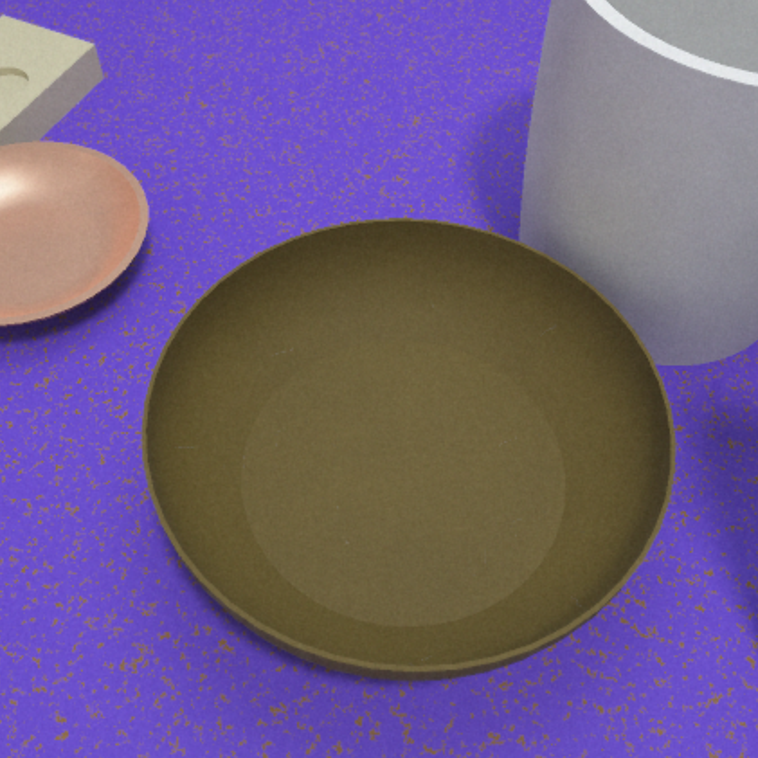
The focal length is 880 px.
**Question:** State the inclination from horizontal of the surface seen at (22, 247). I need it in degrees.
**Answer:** 0

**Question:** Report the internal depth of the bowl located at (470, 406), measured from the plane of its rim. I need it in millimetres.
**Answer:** 34

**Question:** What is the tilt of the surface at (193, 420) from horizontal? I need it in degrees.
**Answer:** 52

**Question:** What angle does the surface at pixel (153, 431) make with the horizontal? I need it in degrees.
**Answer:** 81

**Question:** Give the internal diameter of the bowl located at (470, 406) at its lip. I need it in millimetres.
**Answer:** 140

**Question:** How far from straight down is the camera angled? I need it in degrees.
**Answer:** 35

